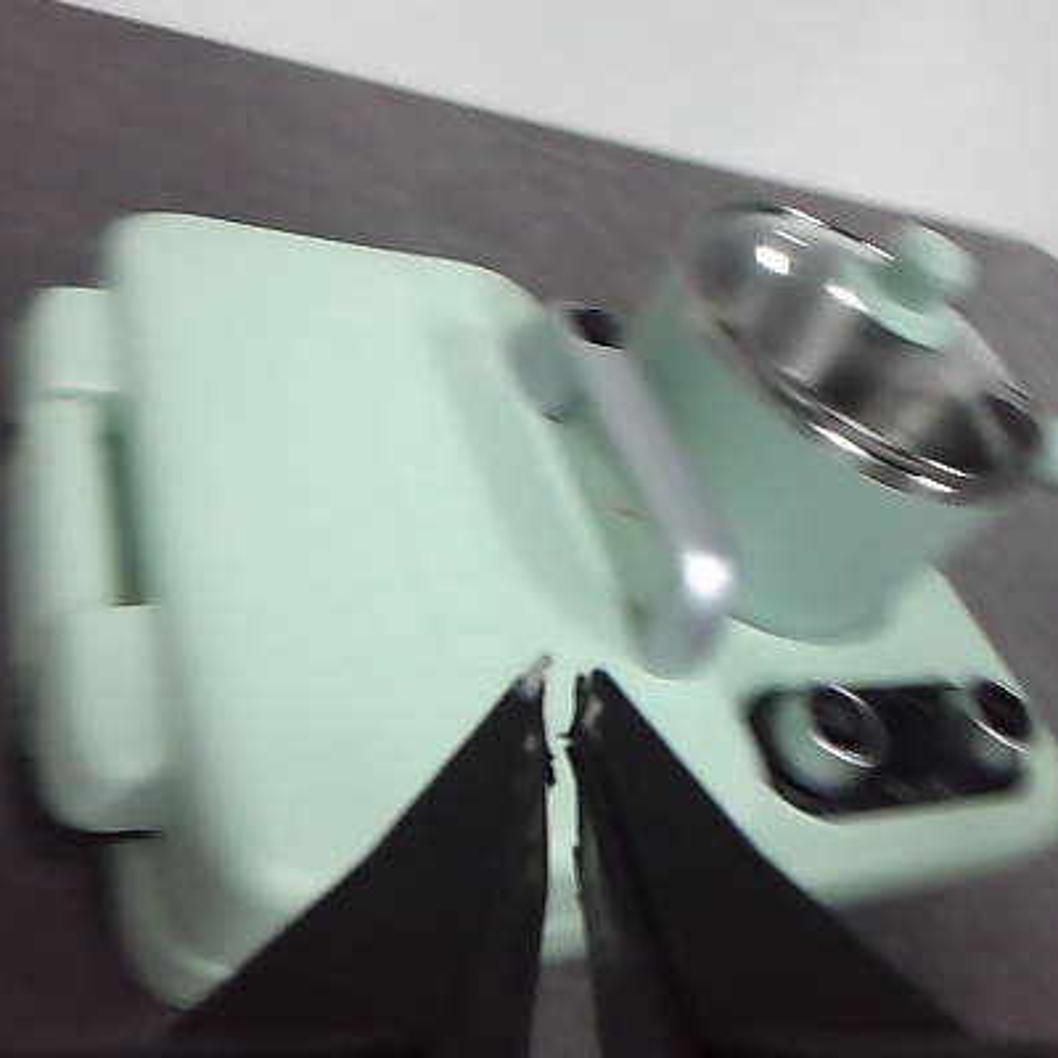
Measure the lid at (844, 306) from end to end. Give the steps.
Real span ≈ 14.9 cm
Edges: (724, 210), (1029, 454)
Span in the image = sqrt((1029 - 724)^2 + (454 - 210)^2) = 391 px
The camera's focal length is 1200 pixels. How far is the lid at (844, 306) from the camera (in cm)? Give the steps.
Depth = focal length * real span / span in the image = 1200 * 14.9 / 391 = 45.7 cm
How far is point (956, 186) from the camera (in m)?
1.042
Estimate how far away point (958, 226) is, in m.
1.069
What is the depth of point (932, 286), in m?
0.427
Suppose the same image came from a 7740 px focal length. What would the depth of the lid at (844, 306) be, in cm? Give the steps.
Depth = focal length * real span / span in the image = 7740 * 14.9 / 391 = 295.0 cm
